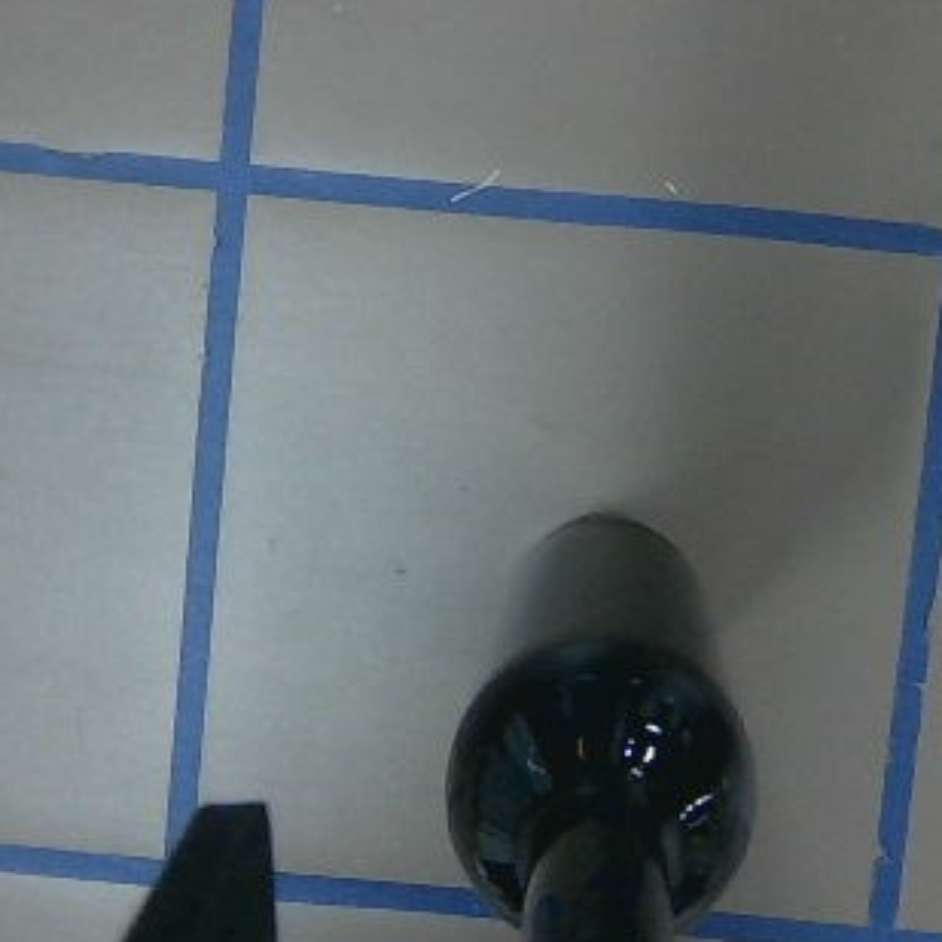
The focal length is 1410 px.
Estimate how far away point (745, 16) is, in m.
0.459
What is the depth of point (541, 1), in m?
0.461
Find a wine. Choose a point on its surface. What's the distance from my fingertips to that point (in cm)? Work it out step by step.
Where the fingertips would meet: at (693, 831), depth ≈ 16.0 cm
Wine: at (599, 769), depth ≈ 30.2 cm
Forward = object depth - fingertip depth = 30.2 - 16.0 = 14.2 cm
Right of the fingertips ≈ -1.0 cm
Down from the fingertips ≈ 3.8 cm
Total distance = sqrt(forward^2 + right^2 + down^2) = sqrt(14.2^2 + (-1.0)^2 + 3.8^2) = 14.7 cm
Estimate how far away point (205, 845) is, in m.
0.135
